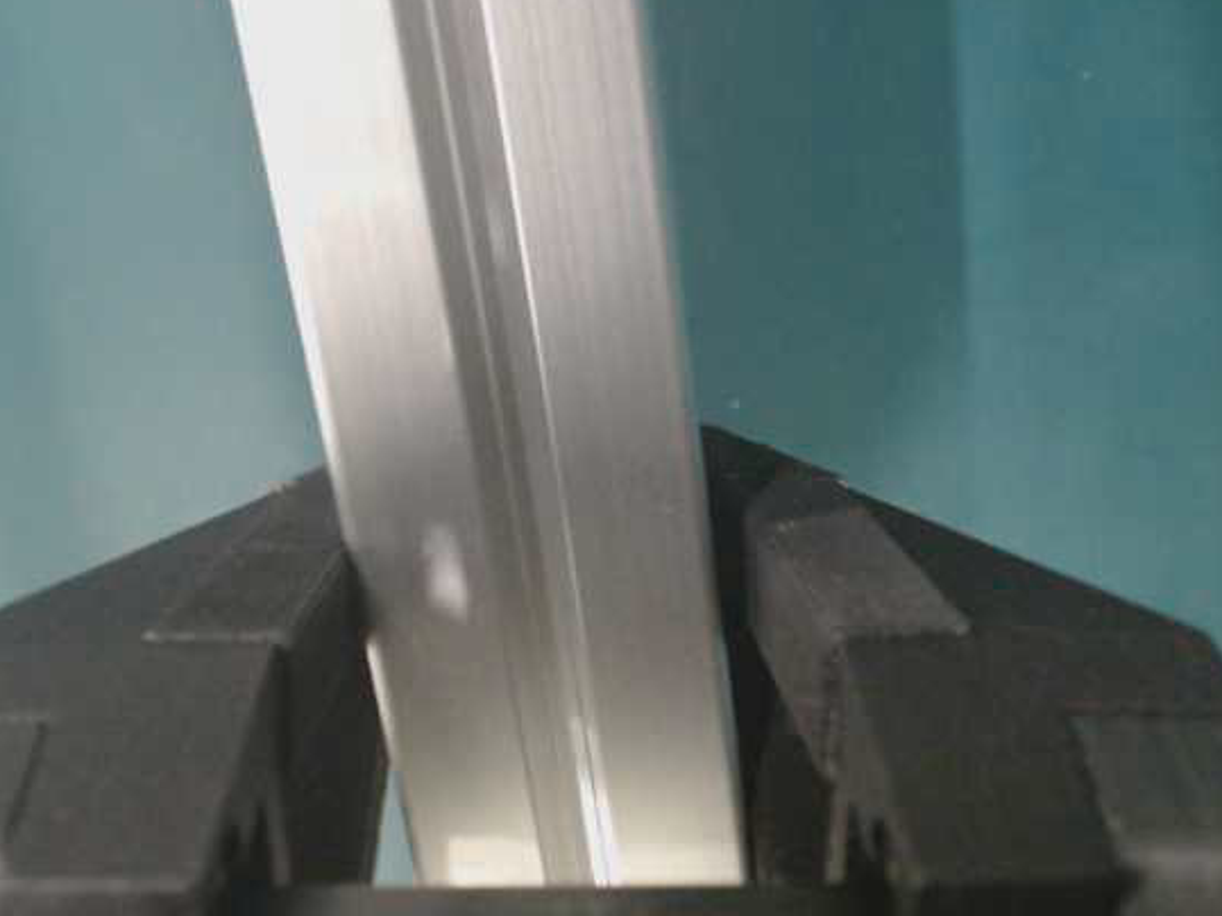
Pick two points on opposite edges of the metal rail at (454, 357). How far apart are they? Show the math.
Real span: about 3.0 cm
Edge pixels: (312, 378), (680, 326)
Span in the image = sqrt((680 - 312)^2 + (378 - 326)^2) = 372 px
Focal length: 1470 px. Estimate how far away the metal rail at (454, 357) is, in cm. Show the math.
Depth = focal length * real span / span in the image = 1470 * 3.0 / 372 = 11.9 cm
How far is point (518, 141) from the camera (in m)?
0.115
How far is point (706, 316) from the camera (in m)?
0.277
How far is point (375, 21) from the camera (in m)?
0.109
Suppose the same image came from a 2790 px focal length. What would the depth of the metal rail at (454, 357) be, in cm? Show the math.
Depth = focal length * real span / span in the image = 2790 * 3.0 / 372 = 22.5 cm
